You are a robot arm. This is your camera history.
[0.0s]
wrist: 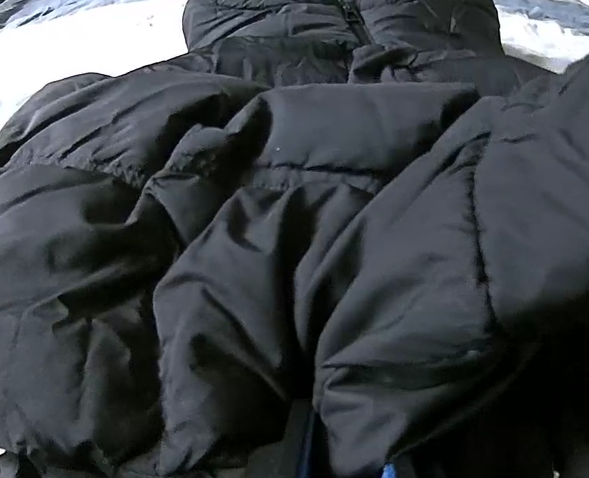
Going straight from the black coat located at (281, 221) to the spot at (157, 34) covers 0.484m.
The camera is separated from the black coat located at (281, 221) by 0.129m.
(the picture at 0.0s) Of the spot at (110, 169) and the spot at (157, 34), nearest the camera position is the spot at (110, 169).
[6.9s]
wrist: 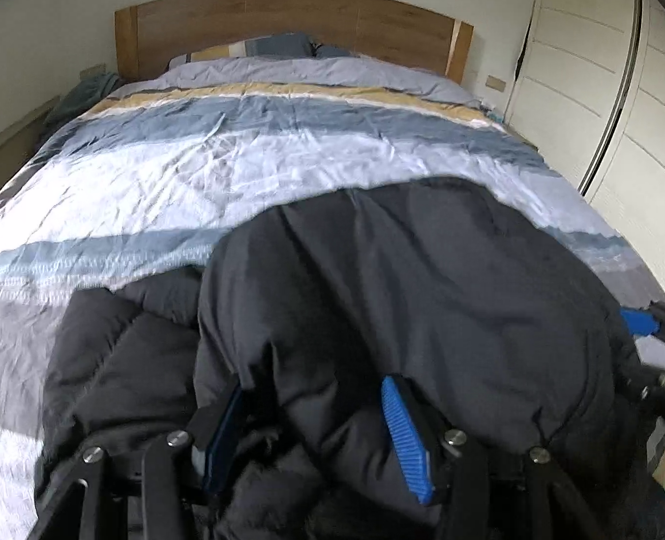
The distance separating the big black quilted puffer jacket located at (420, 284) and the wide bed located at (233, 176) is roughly 0.366m.
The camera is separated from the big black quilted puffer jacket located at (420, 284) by 0.144m.
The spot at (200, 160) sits 0.448m from the camera.
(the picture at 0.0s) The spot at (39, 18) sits 0.658m from the camera.
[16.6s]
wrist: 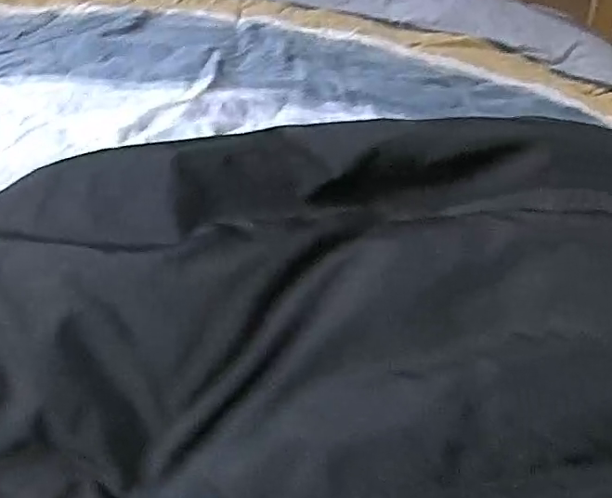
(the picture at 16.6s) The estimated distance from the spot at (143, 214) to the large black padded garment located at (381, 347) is 0.099m.
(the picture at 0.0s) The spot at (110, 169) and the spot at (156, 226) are 0.040m apart.
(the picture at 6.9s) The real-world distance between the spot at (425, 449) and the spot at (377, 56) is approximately 1.679m.
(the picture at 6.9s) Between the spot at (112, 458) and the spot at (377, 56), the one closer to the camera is the spot at (112, 458).
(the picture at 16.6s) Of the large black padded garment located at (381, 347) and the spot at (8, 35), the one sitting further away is the spot at (8, 35).
